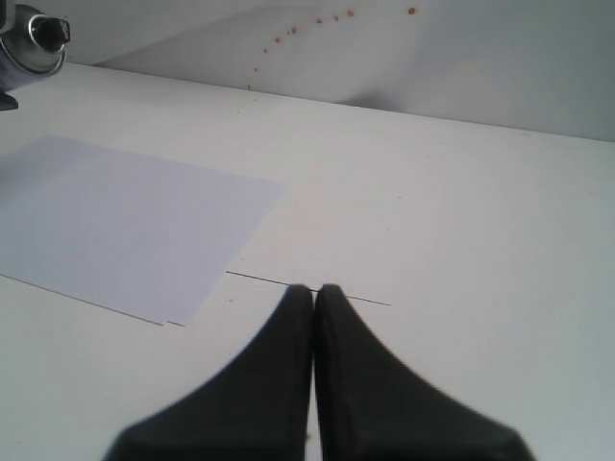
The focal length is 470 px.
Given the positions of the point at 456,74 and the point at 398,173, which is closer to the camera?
the point at 398,173

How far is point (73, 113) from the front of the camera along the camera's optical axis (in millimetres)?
617

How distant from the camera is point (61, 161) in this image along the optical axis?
51.9 centimetres

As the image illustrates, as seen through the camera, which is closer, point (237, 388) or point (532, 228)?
point (237, 388)

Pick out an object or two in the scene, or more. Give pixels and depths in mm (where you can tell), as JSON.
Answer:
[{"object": "paper", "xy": [116, 216], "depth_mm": 446}, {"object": "can", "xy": [29, 43]}, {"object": "black nozzle", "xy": [51, 29]}]

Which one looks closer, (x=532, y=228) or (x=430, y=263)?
(x=430, y=263)

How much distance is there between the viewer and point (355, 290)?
1.260 feet

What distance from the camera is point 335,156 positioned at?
1.874 feet

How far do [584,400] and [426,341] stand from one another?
0.105 m

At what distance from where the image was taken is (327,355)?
0.085 meters

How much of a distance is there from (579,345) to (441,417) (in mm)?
353

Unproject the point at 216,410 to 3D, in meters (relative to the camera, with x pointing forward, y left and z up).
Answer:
(0.062, 0.012, -0.026)

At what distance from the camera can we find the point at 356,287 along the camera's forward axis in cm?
38.6

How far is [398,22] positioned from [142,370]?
501 millimetres

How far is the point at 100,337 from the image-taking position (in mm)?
331

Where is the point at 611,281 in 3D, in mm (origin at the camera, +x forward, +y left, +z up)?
(413, -263, -61)

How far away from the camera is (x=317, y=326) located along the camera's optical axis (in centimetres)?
9.7

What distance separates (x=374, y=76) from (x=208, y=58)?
0.786 feet
